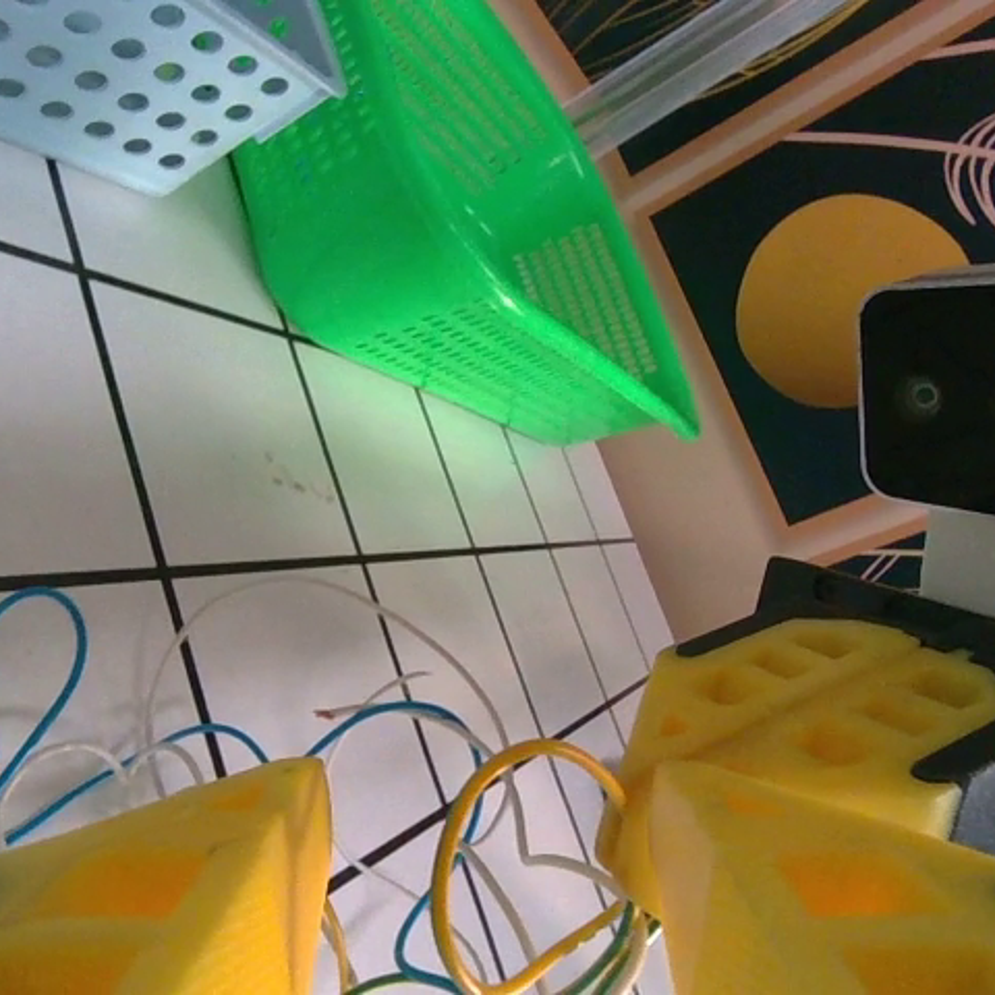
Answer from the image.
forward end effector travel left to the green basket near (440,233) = 21.6 cm.
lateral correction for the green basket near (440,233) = Left.
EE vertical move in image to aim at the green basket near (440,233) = Up.
